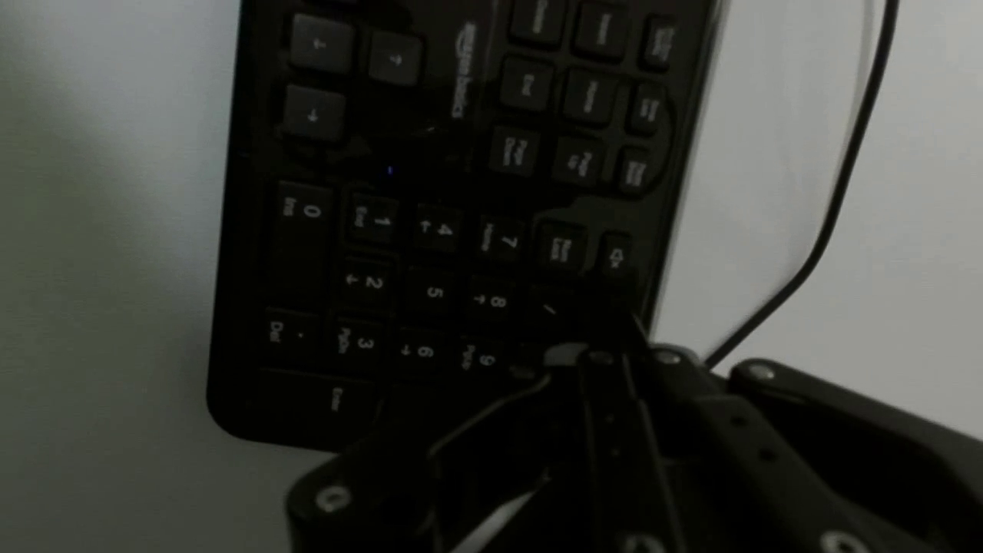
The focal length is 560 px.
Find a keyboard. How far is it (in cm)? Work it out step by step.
Pixel: (462, 129)
Edges: (223, 199), (669, 238)
Span in the image = √((669 - 223)² + (238 - 199)²) = 448 px
Physical span ≈ 13.6 cm
Distance = focal length · physical span / span in the image = 560 · 13.6 / 448 = 17.0 cm
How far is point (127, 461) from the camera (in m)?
0.186
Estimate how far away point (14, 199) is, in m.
0.165
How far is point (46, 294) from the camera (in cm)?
17.2
